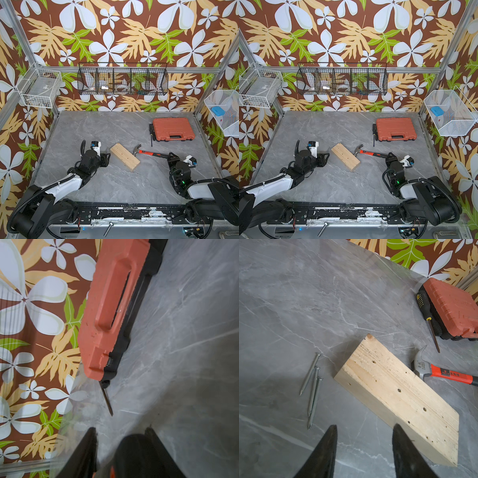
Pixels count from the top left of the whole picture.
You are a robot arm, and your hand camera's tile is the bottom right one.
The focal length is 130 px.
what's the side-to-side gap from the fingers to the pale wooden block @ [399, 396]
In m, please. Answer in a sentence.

The side offset from the fingertips to the pale wooden block @ [399, 396] works out to 0.049 m right.

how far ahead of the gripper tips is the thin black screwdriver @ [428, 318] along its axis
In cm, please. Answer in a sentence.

The forward offset of the thin black screwdriver @ [428, 318] from the gripper's fingertips along the tool axis is 33.2 cm.

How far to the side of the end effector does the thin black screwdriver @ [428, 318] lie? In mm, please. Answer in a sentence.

The lateral move that lines the hand up with the thin black screwdriver @ [428, 318] is 187 mm right.

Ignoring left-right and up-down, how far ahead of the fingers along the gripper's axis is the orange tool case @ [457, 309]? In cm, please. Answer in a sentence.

The approach-axis offset between the TCP and the orange tool case @ [457, 309] is 35.3 cm.

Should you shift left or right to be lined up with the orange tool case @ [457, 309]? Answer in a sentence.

From the hand's current position, the orange tool case @ [457, 309] is to the right.

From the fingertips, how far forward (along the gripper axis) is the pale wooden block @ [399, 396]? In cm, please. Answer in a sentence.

Along the tool axis, the pale wooden block @ [399, 396] sits beyond the tool tip by 8.1 cm.

